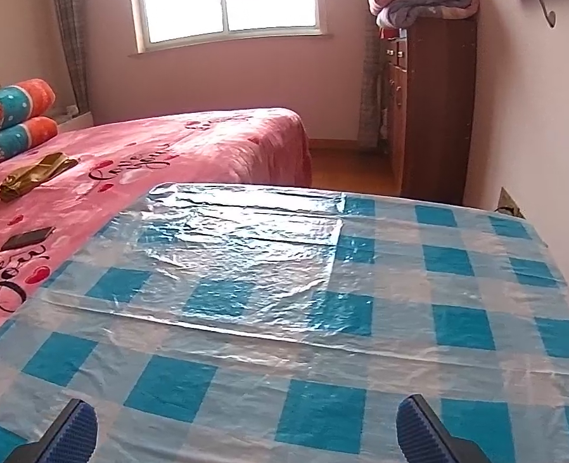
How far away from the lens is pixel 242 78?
9.002 feet

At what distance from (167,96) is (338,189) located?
1637 mm

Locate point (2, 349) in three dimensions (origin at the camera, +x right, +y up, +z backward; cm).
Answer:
(-26.7, -10.2, -28.7)

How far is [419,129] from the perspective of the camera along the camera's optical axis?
1.624 m

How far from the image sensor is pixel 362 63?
2.531 meters

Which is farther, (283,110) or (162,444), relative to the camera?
(283,110)

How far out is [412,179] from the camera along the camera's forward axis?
5.678ft

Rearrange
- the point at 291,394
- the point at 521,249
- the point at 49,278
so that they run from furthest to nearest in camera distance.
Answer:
the point at 521,249 > the point at 49,278 > the point at 291,394

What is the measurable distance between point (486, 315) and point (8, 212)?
3.905ft

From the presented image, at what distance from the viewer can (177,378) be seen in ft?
0.889

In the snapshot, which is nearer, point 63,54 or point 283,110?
point 283,110

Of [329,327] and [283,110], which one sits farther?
[283,110]

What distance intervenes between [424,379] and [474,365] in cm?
4.9

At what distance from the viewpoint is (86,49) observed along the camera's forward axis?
2.737 m

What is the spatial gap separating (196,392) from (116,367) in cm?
7.5

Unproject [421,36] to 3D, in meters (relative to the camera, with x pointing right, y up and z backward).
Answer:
(0.576, 0.829, -1.418)

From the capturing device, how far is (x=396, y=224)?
485 mm

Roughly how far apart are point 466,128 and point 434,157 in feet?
0.672

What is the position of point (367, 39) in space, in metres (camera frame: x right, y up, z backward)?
(0.573, 1.321, -2.392)

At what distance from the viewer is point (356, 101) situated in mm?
2664

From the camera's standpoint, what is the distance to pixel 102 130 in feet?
6.305

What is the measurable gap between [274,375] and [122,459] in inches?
4.96

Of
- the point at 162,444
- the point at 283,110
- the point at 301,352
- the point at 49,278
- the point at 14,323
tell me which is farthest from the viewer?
the point at 283,110
